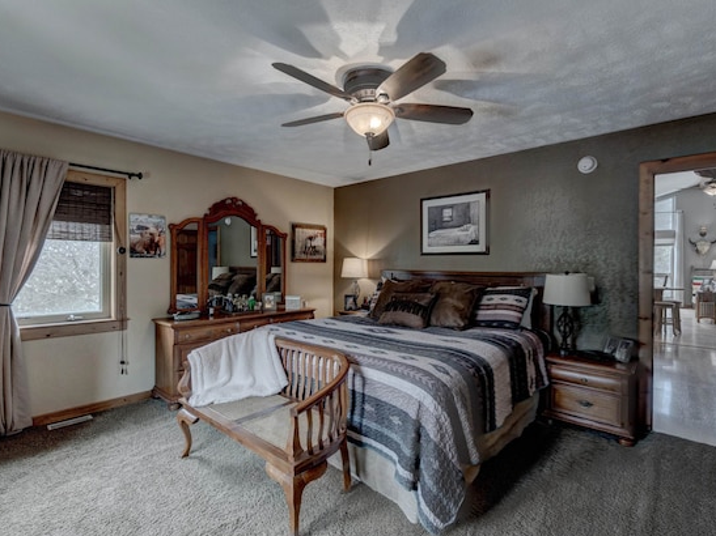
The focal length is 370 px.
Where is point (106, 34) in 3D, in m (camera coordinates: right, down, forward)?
(-1.25, -1.16, 1.88)

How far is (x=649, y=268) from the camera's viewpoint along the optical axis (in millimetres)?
2906

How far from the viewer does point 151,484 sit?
2.19 meters

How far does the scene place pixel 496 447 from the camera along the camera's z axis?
2.39 metres

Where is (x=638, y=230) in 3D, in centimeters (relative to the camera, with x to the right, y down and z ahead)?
(228, -30, 296)

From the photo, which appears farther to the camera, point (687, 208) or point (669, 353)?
point (687, 208)

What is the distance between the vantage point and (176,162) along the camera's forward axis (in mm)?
3758

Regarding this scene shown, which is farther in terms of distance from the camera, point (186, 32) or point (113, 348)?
point (113, 348)

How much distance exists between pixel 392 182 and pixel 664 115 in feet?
8.91

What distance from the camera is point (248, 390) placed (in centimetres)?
247

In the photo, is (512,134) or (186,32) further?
(512,134)

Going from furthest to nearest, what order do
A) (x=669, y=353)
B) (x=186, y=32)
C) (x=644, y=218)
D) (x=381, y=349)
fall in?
(x=669, y=353) > (x=644, y=218) > (x=381, y=349) > (x=186, y=32)

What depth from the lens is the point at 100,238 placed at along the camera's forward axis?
10.9 feet

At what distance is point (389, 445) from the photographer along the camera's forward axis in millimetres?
1895

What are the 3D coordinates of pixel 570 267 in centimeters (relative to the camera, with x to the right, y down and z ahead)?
(193, -1, 333)

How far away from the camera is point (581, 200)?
3261 millimetres

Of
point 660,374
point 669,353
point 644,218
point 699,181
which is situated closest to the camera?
point 644,218

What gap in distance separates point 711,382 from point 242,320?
491 centimetres

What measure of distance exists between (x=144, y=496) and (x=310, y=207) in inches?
145

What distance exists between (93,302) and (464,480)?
3.35 m

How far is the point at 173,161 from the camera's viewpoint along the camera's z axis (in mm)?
3740

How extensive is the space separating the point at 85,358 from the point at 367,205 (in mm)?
3403

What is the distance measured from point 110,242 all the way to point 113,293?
0.46 metres
